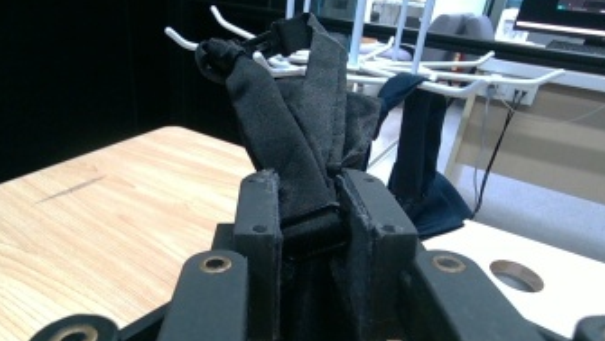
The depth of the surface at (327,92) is 5.4 in.
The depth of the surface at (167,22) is 55.3 in.
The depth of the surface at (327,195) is 4.0 in.
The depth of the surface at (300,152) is 4.4 in.
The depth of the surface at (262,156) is 4.6 in.
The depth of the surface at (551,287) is 15.4 in.
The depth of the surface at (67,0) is 42.5 in.
